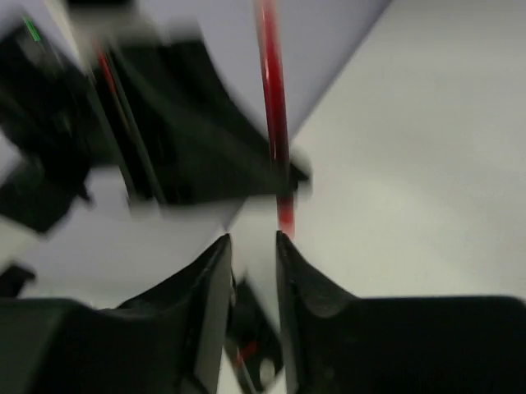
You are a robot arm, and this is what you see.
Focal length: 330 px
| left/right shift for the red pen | Right 0.3 in |
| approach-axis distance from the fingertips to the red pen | 2.7 in |
